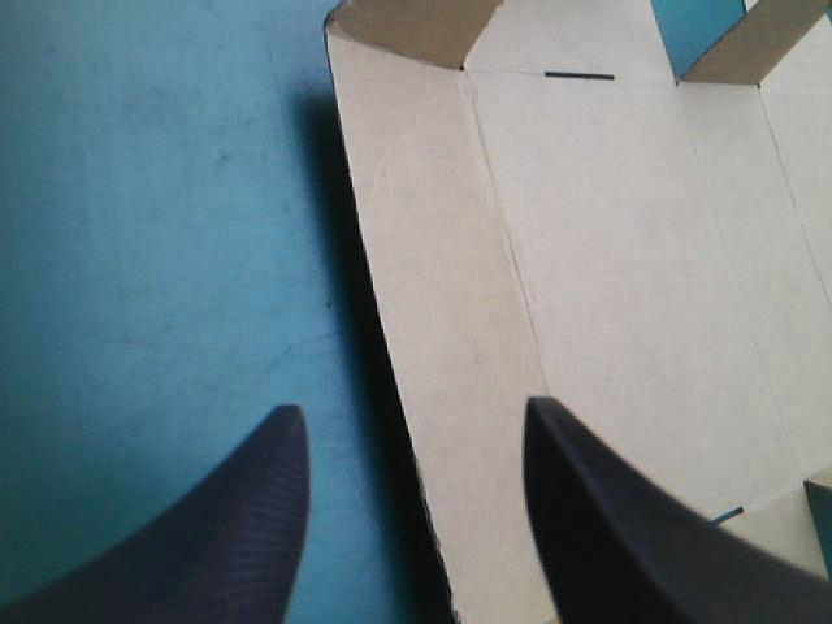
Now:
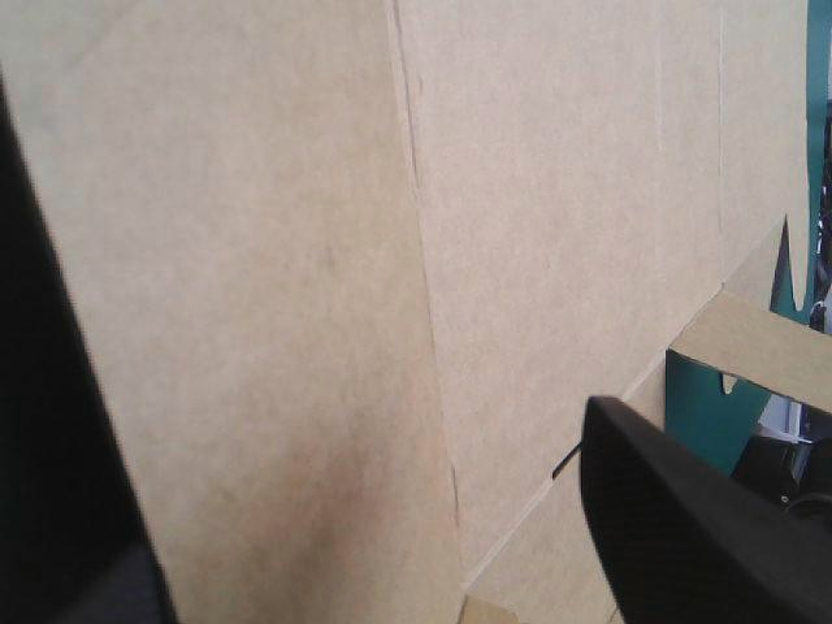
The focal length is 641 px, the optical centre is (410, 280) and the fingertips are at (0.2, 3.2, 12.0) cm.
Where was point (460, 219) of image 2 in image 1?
[567, 359]
